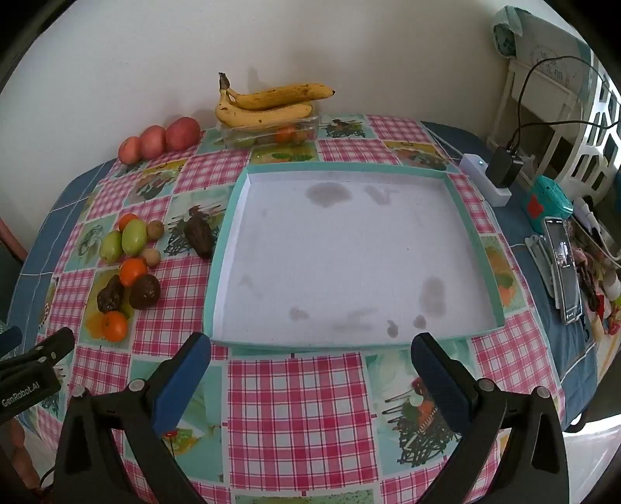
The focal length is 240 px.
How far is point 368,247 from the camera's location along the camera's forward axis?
264mm

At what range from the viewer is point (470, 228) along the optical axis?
0.821 feet

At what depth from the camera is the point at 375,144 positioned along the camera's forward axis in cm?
39.7

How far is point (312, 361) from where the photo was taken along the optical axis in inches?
8.12

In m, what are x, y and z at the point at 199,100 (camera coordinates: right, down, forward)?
(-0.257, -0.390, 0.415)

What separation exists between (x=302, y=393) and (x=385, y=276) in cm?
14.4

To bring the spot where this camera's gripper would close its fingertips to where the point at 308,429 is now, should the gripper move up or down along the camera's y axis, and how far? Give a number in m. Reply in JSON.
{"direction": "down", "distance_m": 0.103}

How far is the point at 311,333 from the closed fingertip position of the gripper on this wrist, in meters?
0.092

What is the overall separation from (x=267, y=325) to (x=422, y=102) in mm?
601

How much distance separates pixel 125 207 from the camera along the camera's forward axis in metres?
0.333

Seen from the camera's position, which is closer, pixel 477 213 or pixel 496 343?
pixel 496 343

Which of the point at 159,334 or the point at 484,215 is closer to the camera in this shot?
the point at 159,334

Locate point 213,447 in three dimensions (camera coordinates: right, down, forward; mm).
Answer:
(-87, 165, 157)

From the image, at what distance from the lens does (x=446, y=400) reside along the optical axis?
66 mm

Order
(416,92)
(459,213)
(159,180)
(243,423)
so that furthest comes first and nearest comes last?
(416,92) > (159,180) > (459,213) > (243,423)

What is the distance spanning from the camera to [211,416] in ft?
0.573

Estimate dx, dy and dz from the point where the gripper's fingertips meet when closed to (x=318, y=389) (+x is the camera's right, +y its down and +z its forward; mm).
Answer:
(7, 72, 61)

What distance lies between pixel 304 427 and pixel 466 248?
276 millimetres

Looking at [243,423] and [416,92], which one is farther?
[416,92]

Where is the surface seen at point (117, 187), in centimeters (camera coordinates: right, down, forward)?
(-41.2, -16.9, 36.9)

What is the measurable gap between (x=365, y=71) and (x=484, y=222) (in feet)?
1.330

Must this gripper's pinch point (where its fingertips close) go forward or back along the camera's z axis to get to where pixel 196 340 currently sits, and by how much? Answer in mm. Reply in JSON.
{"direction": "back", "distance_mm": 40}

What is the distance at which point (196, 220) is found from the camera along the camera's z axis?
26.7 cm

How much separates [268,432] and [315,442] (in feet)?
0.138

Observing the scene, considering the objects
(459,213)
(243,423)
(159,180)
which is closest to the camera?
(243,423)

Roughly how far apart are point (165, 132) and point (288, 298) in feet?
1.591

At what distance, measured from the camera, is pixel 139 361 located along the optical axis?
0.199 meters
